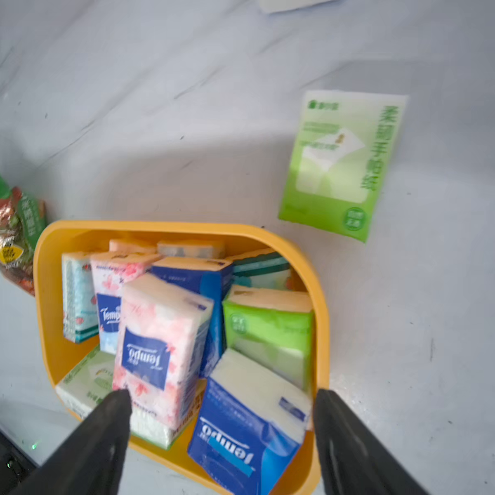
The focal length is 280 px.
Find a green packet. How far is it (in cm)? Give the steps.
Pixel: (350, 126)
Edges: (294, 144), (386, 169)
Span in the image = √((386 - 294)² + (169 - 144)²) = 95 px
Real span ≈ 5.2 cm
Distance from the camera = focal length × real span / span in the image = 280 × 5.2 / 95 = 15.3 cm
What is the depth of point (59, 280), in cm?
25.2
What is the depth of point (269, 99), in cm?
19.7
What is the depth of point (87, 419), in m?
0.079
